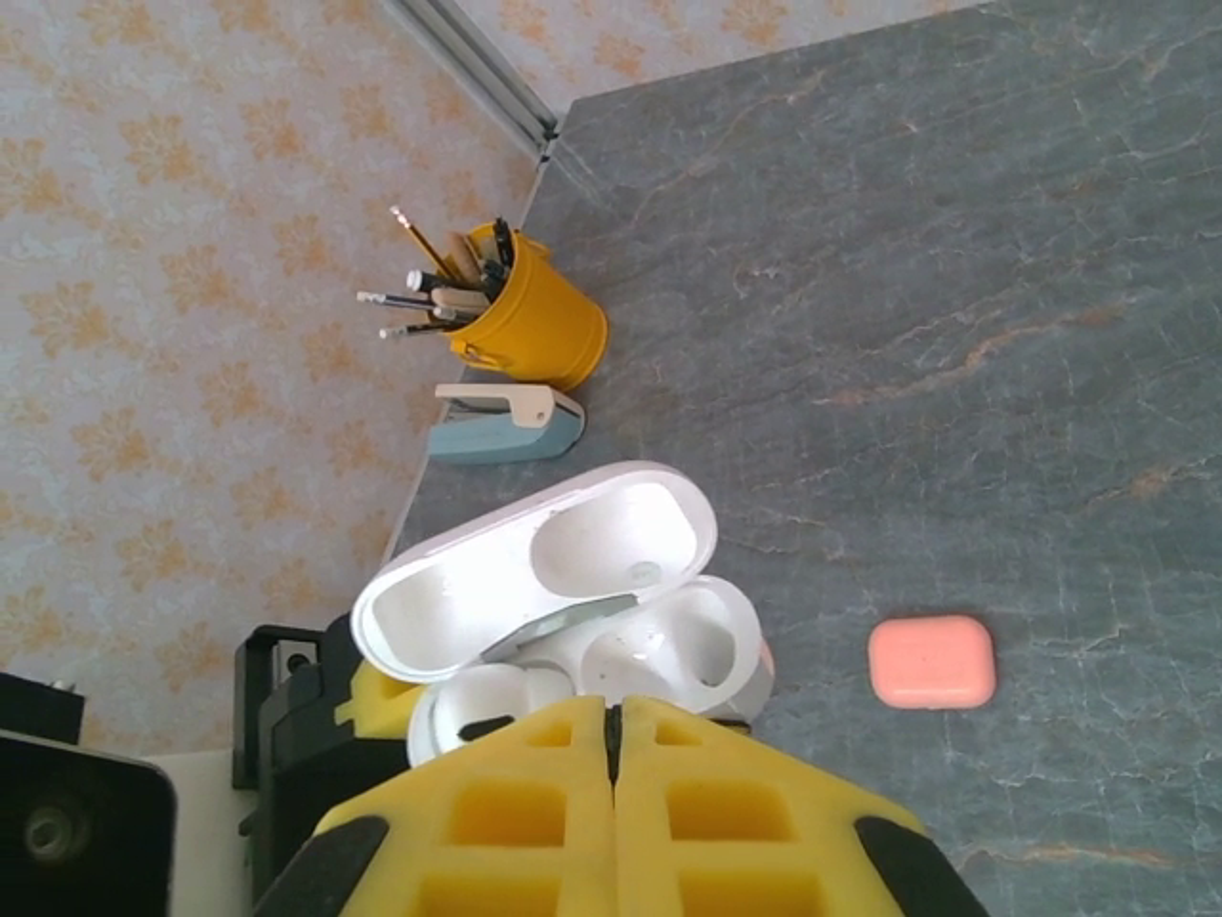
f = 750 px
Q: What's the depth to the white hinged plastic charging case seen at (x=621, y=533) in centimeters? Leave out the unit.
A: 11.7
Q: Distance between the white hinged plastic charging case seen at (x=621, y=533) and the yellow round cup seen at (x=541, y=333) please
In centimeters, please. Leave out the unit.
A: 46.0
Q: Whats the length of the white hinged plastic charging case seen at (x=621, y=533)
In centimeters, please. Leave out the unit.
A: 5.6
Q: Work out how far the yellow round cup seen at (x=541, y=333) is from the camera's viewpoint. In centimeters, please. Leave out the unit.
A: 56.2
